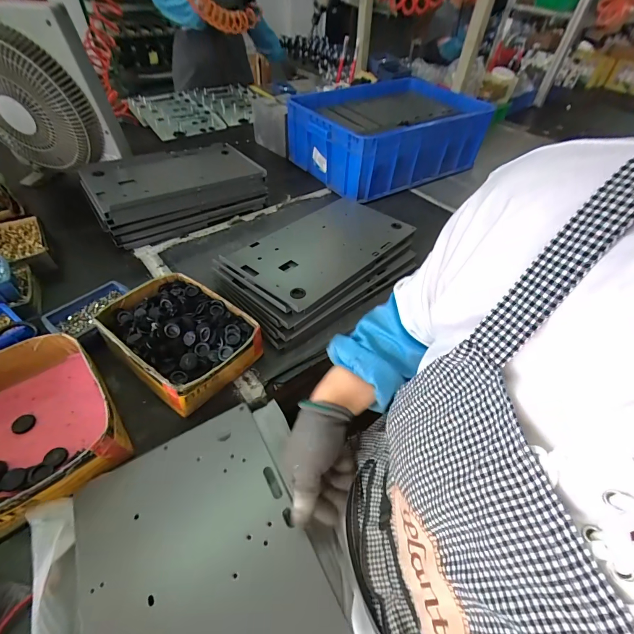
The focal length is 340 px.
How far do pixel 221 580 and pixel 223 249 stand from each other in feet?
2.337

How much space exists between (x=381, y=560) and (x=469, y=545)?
178mm

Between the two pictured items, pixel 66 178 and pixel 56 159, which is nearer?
pixel 56 159

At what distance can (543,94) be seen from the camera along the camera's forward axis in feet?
6.338

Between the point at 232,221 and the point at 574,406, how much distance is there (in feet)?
3.076

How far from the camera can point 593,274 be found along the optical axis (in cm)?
16.6

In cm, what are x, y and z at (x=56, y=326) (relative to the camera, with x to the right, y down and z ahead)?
(-48.3, 1.8, 62.8)

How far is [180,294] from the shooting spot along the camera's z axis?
63.9 cm

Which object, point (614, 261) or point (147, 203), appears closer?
point (614, 261)

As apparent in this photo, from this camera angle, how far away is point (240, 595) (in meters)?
0.350

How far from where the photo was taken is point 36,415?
0.528 m

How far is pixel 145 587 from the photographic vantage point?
14.23 inches

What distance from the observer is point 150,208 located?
0.860 metres

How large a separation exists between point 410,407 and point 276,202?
3.041 ft

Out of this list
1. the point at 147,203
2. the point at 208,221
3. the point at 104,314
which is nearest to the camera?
the point at 104,314

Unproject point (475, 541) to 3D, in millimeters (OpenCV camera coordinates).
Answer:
(88, 125, 188)

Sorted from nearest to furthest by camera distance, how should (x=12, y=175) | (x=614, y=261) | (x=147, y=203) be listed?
(x=614, y=261) < (x=147, y=203) < (x=12, y=175)

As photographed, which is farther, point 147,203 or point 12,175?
point 12,175

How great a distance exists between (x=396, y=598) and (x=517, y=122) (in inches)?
90.16

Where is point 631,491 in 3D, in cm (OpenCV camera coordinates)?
(13.2, 7.4, 14.3)

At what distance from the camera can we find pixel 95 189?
0.863m

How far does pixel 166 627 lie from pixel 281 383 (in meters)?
0.345

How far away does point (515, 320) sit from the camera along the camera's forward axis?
187mm
